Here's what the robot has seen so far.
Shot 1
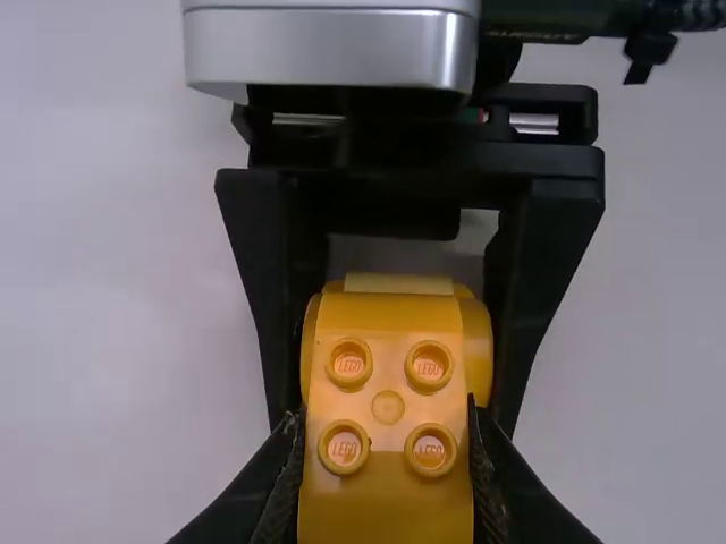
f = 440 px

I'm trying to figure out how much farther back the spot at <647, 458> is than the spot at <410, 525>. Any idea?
5.8cm.
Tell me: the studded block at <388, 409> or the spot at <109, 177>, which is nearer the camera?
The studded block at <388, 409>.
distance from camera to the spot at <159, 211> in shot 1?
19.6cm.
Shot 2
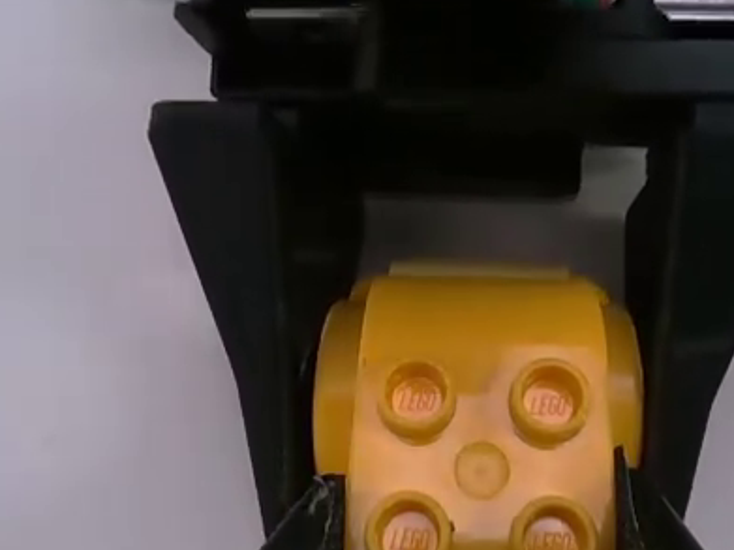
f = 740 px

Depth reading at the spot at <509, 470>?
9.0cm.
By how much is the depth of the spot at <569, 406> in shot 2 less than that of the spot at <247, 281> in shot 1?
3.1cm.
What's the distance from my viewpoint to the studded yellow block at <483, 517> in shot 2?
8.9cm.
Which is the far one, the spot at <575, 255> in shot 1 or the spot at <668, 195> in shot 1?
The spot at <668, 195> in shot 1.
